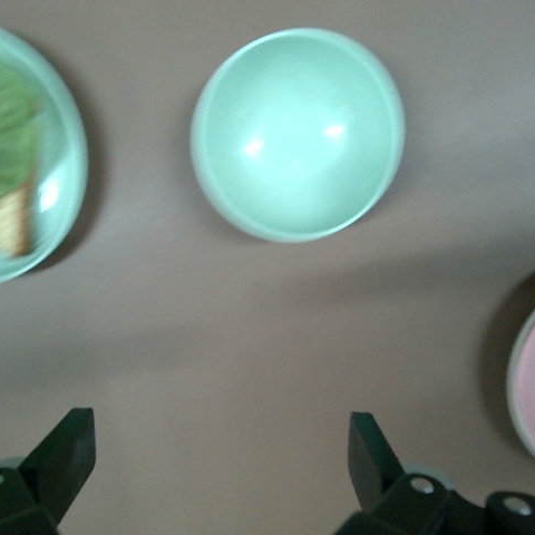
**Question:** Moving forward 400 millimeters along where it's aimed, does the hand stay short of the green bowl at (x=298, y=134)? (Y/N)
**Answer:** N

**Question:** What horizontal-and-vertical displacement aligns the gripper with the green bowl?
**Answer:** To line the gripper up with the green bowl, it should move 47 millimeters right and 152 millimeters up.

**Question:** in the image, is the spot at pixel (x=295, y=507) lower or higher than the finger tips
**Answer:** In the image, the spot at pixel (x=295, y=507) appears lower than the finger tips.

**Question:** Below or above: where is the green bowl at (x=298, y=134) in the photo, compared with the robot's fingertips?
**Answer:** In the photo, the green bowl at (x=298, y=134) is above the robot's fingertips.

